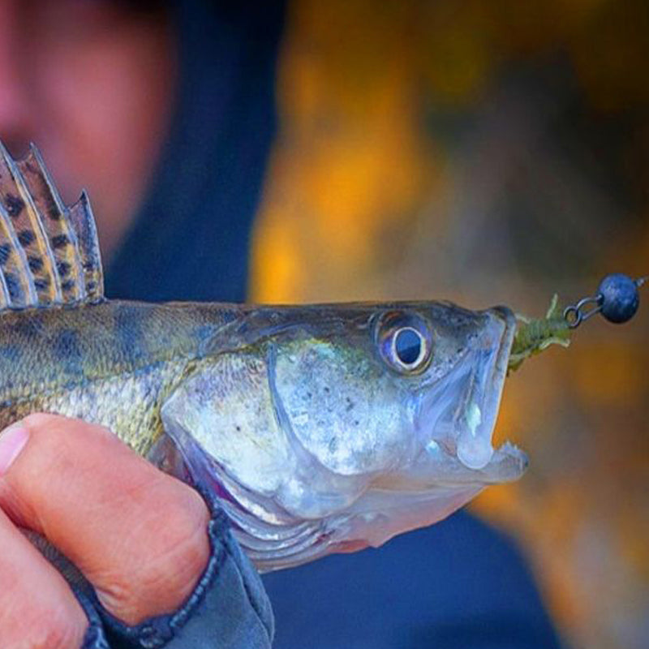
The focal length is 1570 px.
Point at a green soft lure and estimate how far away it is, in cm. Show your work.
Location: (539, 334)
Opposite edges: (507, 365), (563, 314)
Span in pixels = √((563 − 507)² + (365 − 314)²) = 76 px
Physical span ≈ 1.3 cm
Distance from the camera = focal length × physical span ÷ span in pixels = 1570 × 1.3 ÷ 76 = 26.9 cm
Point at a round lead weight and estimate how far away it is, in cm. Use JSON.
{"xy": [618, 297], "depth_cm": 28.9}
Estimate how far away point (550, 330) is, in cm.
27.8
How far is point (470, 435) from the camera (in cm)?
26.5
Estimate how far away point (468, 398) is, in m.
0.267
